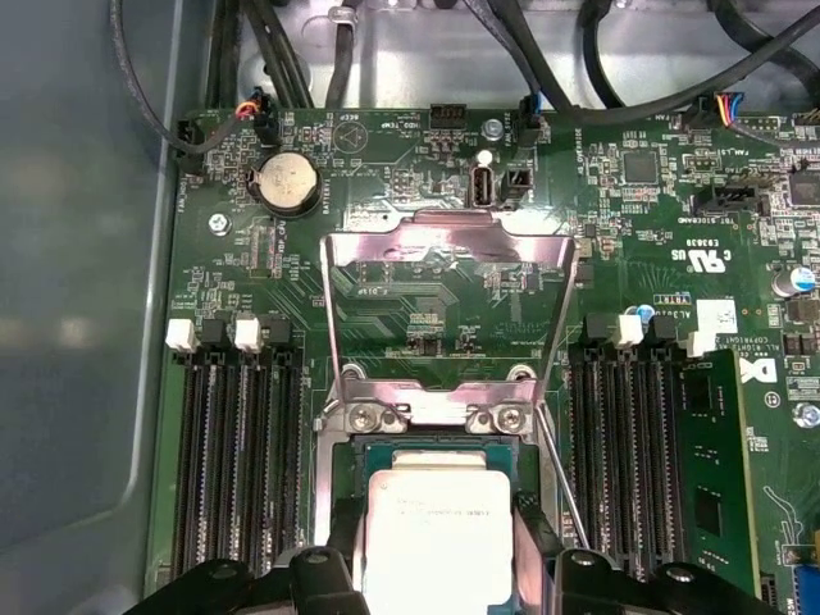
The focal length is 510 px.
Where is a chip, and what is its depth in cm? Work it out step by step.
Pixel: (638, 163)
Endpoints: (623, 167), (656, 167)
Apparent size = 656 - 623 = 33 px
Real size ~ 1.2 cm
Depth = focal length * real size / apparent size = 510 * 1.2 / 33 = 18.5 cm
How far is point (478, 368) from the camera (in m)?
0.167
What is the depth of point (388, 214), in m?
0.176
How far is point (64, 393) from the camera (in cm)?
12.5
